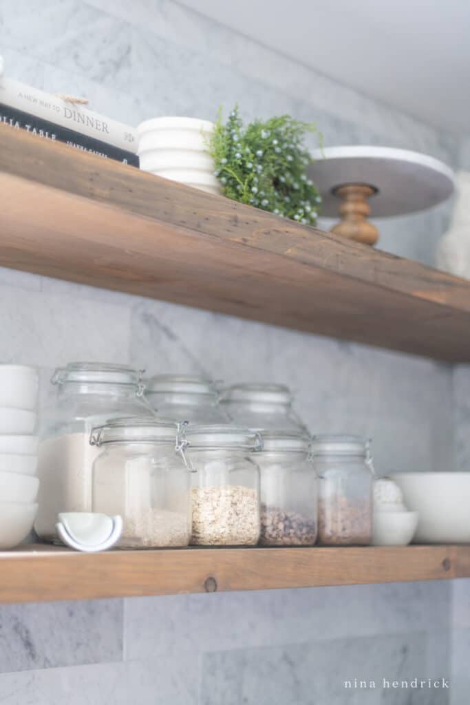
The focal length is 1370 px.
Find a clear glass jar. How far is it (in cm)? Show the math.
Location: (74, 434)
Edges: (38, 534), (109, 365)
Size in the image = sqrt((109 - 38)**2 + (534 - 365)**2) = 183 px
Real size ~ 24.4 cm
Depth = focal length * real size / size in the image = 1370 * 24.4 / 183 = 182.7 cm
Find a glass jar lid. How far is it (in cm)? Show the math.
Location: (97, 374)
Edges: (54, 374), (142, 374)
Size in the image = 142 - 54 = 88 px
Real size ~ 12.0 cm
Depth = focal length * real size / size in the image = 1370 * 12.0 / 88 = 186.8 cm
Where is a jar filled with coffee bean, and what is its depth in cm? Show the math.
Location: (287, 490)
Edges: (285, 431), (290, 545)
Size in the image = sqrt((290 - 285)**2 + (545 - 431)**2) = 114 px
Real size ~ 15.9 cm
Depth = focal length * real size / size in the image = 1370 * 15.9 / 114 = 191.1 cm
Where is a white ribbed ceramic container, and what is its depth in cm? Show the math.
Location: (178, 151)
Edges: (141, 122), (219, 188)
Size in the image = sqrt((219 - 141)**2 + (188 - 122)**2) = 102 px
Real size ~ 14.2 cm
Depth = focal length * real size / size in the image = 1370 * 14.2 / 102 = 190.7 cm
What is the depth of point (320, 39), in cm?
237.5
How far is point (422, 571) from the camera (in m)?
1.989
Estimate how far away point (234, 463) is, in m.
1.839
